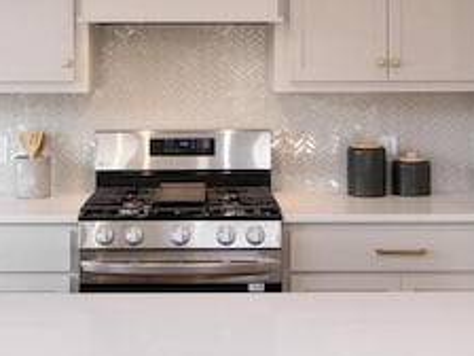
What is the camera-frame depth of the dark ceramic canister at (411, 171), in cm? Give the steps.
Edges: (411, 150), (411, 197)
Actual size across the view ≈ 18.0 cm
Apparent size = 197 − 150 = 47 px
Focal length ≈ 950 px
Distance = focal length × actual size / apparent size = 950 × 18.0 / 47 = 363.8 cm
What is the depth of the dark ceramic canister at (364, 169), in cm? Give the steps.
Edges: (367, 140), (367, 198)
Actual size across the view ≈ 22.4 cm
Apparent size = 198 − 140 = 58 px
Distance = focal length × actual size / apparent size = 950 × 22.4 / 58 = 366.9 cm
